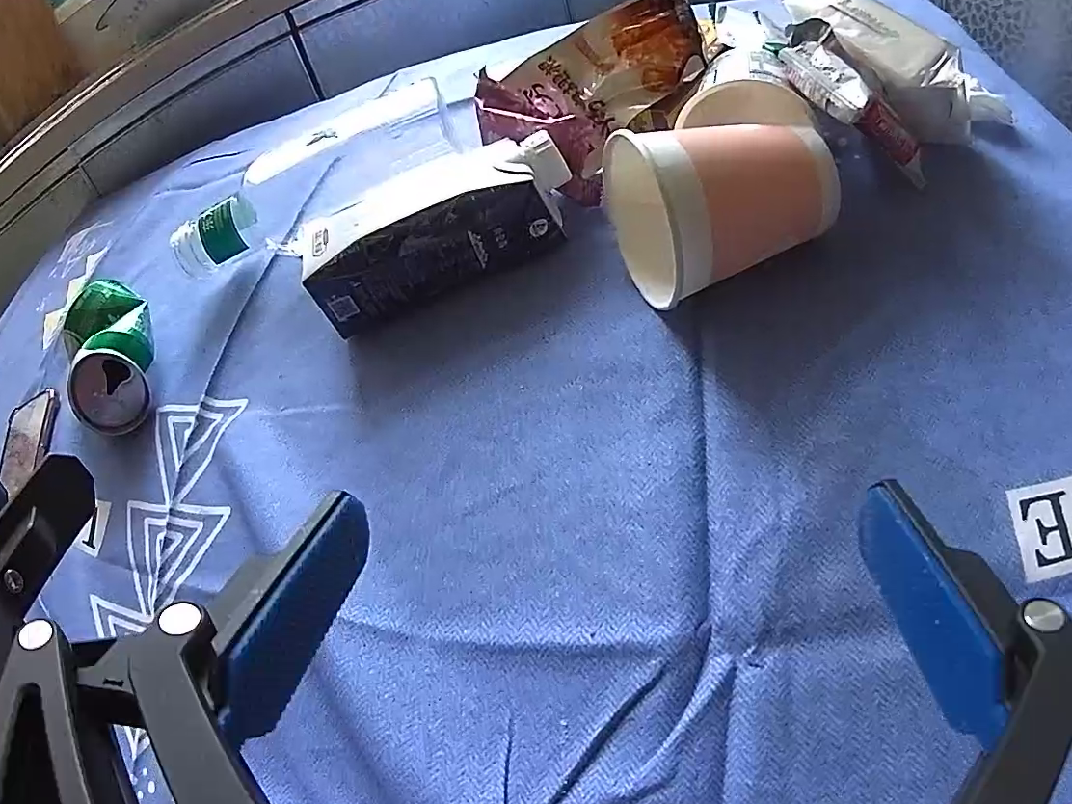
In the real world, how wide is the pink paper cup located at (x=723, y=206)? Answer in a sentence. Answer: The true width of the pink paper cup located at (x=723, y=206) is 2.3 inches.
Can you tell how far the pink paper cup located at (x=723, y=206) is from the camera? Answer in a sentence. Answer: The z-distance from the camera to the pink paper cup located at (x=723, y=206) is 8.1 inches.
